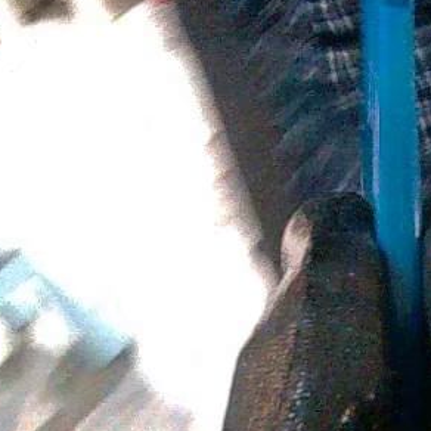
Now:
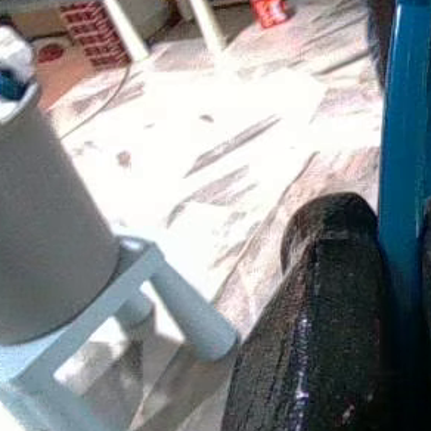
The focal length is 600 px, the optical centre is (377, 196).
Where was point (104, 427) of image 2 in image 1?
out of view
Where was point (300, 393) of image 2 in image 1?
on the gripper
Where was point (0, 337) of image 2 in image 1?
out of view
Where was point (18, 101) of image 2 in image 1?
out of view
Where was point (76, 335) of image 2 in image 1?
out of view
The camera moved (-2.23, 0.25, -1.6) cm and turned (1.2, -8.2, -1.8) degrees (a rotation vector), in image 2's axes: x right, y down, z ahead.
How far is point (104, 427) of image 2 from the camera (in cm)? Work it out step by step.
Match in image 1: out of view, so can't triangulate
Depth by eye ≈ 97.5 cm
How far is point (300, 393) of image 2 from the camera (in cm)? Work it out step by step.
Match in image 1: it moves with the camera, so can't triangulate
Depth by eye ≈ 5.6 cm
